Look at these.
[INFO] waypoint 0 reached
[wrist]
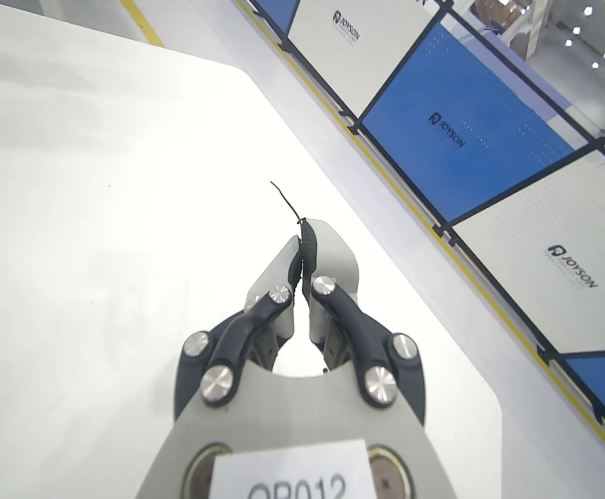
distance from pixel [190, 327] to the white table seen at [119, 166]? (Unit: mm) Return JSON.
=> {"estimate_mm": 228}
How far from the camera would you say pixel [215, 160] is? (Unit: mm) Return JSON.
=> {"estimate_mm": 359}
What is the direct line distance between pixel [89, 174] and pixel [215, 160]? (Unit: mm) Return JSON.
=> {"estimate_mm": 162}
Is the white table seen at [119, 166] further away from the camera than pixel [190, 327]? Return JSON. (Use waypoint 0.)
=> {"estimate": true}
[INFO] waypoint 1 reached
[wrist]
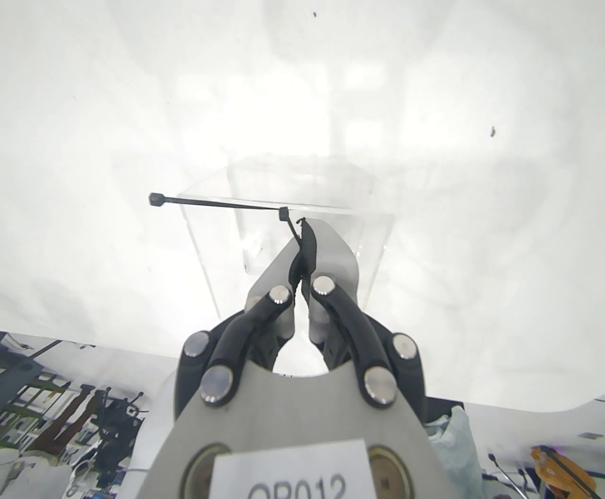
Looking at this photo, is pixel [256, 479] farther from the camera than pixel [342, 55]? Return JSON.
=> {"estimate": false}
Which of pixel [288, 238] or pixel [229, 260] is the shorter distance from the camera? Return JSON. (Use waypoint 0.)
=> {"estimate": "pixel [229, 260]"}
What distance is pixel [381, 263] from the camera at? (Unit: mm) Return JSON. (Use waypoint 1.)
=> {"estimate_mm": 150}
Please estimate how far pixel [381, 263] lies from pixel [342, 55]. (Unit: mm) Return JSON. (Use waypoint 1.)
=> {"estimate_mm": 119}
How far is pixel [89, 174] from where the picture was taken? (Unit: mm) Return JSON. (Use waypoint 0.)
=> {"estimate_mm": 249}
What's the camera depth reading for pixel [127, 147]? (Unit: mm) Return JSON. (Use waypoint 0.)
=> {"estimate_mm": 290}
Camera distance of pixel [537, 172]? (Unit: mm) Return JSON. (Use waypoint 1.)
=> {"estimate_mm": 104}
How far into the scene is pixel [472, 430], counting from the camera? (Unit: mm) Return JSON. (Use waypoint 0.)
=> {"estimate_mm": 338}
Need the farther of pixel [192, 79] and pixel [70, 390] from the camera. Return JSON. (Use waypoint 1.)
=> {"estimate": "pixel [70, 390]"}
